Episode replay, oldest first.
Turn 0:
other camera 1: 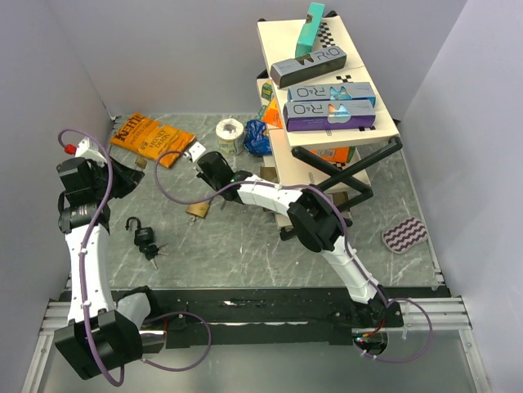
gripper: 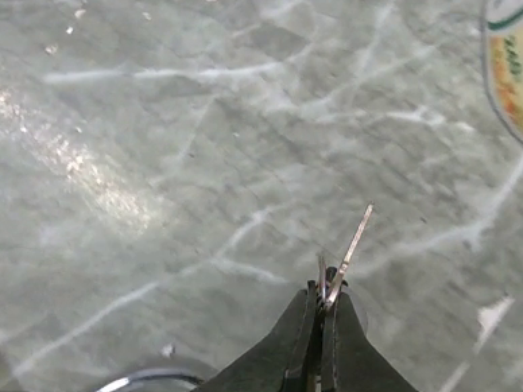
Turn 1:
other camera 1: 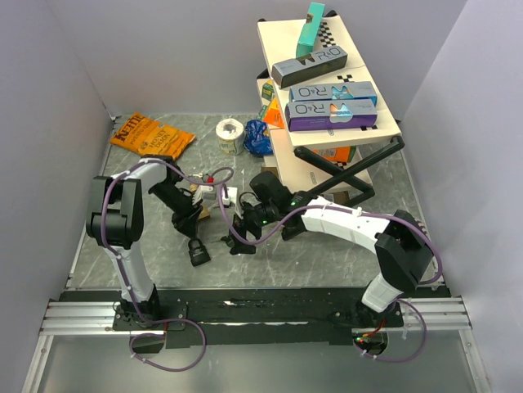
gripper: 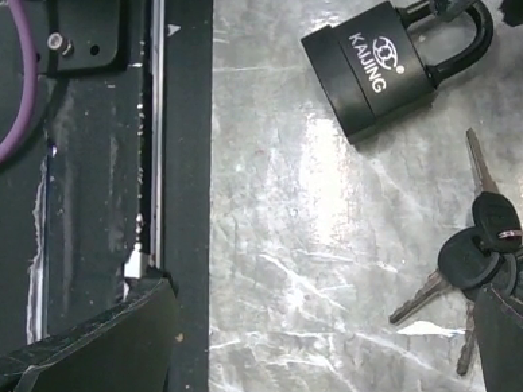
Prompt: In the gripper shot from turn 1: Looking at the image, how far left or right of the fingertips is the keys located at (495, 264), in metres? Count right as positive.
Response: 0.075

